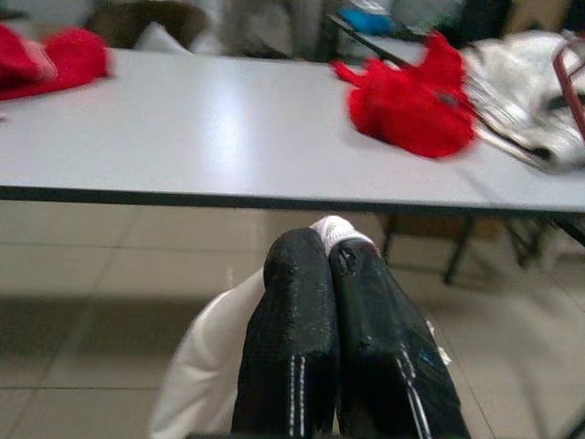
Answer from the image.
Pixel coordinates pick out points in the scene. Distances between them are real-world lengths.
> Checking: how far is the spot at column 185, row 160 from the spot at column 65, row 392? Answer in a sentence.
distance from the spot at column 185, row 160 to the spot at column 65, row 392 is roughly 78.6 cm
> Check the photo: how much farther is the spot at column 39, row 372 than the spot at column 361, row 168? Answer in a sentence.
The distance from the camera to the spot at column 39, row 372 exceeds that to the spot at column 361, row 168 by 47.8 cm.
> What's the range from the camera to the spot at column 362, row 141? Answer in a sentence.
In camera coordinates, the spot at column 362, row 141 has a depth of 49.2 cm.
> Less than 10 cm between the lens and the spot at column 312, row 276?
Yes.
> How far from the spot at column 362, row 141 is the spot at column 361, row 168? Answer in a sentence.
From the spot at column 361, row 168 to the spot at column 362, row 141 it is 8.2 cm.
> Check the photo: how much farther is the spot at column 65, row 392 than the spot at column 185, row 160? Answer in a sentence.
The spot at column 65, row 392 is more remote from the camera than the spot at column 185, row 160 by 46.7 cm.
